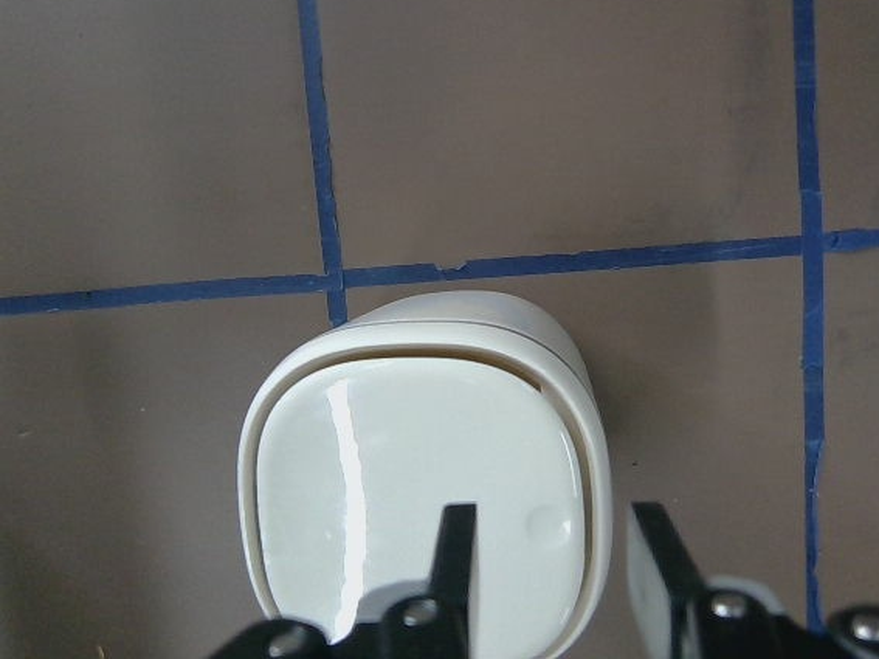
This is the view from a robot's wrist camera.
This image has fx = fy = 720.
Question: How far in front of the end effector tip, along its axis, is the small round dimple seen at 549,526 in centimetres? No need to be exact.
Answer: approx. 8 centimetres

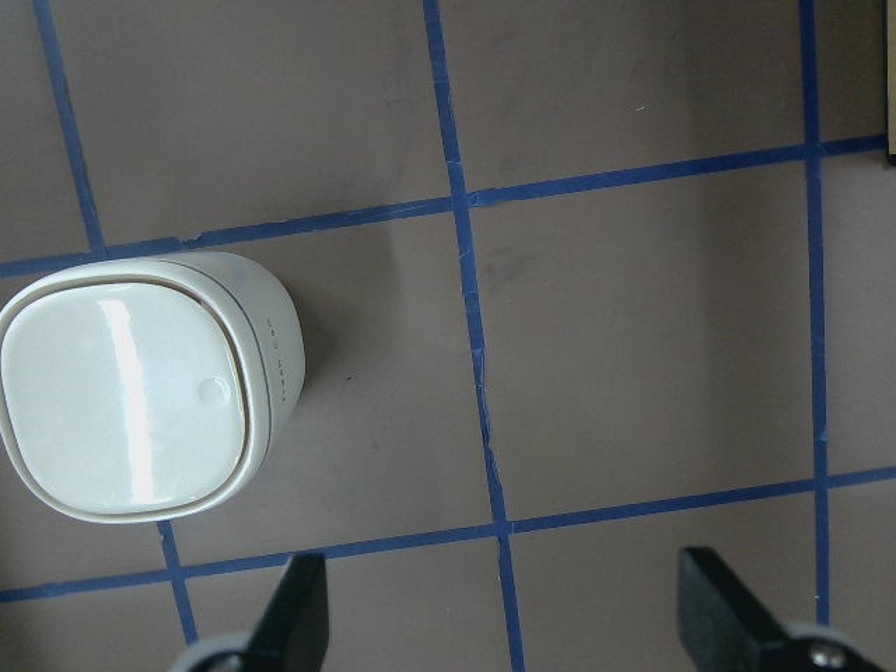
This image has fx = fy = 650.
Question: How far in front of the end effector tip, along its axis, is the small round dimple seen at 213,388 in centimetres? No need to be exact.
Answer: approx. 15 centimetres

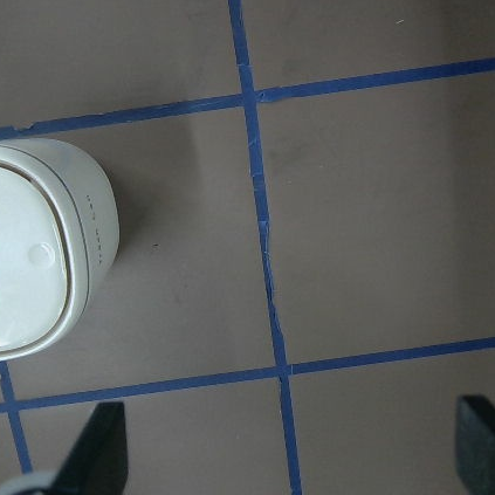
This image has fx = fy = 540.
Question: How far in front of the end effector tip, along its axis, is the small round dimple seen at 40,254 in centimetres? No need to be exact.
Answer: approx. 16 centimetres

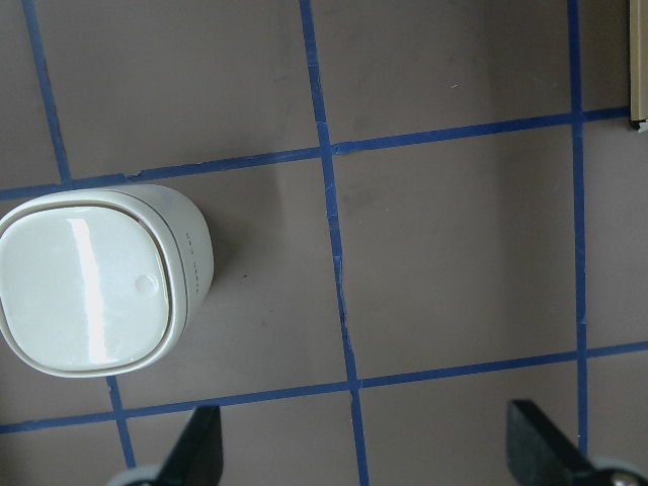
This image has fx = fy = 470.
Question: How far in front of the end effector tip, along its axis, is the small round dimple in centimetres? No need to be exact.
Answer: approx. 16 centimetres

